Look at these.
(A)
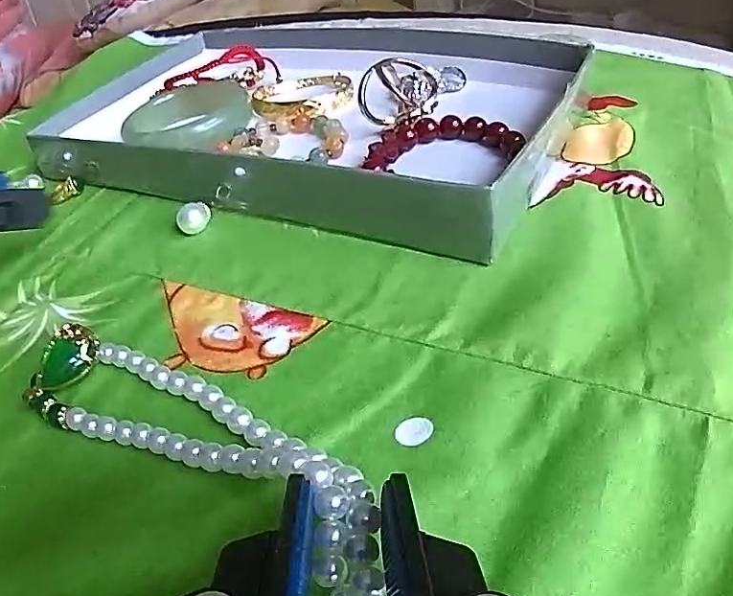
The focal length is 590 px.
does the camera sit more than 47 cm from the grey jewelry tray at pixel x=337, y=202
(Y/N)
N
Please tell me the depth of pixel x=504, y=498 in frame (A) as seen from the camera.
13.8 cm from the camera.
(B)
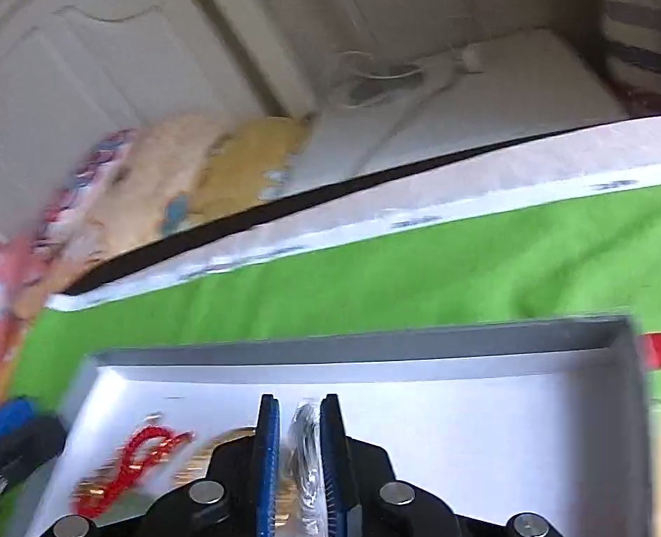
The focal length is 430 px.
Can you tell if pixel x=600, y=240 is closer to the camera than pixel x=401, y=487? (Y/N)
N
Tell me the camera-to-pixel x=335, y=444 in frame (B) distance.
9.5 cm.
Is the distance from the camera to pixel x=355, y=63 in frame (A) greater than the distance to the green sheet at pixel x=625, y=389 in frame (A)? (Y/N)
Y
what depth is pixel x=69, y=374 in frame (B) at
Close to 30.5 cm.
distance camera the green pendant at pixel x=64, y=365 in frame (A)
Looks like 19.5 cm.
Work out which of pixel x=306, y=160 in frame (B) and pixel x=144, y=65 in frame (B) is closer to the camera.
It's pixel x=306, y=160 in frame (B).
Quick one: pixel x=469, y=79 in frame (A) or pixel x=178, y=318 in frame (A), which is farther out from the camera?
Probably pixel x=469, y=79 in frame (A).
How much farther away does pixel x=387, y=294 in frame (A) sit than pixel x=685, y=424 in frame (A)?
5.8 cm behind.
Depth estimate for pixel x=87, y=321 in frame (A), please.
Roughly 21.6 cm.
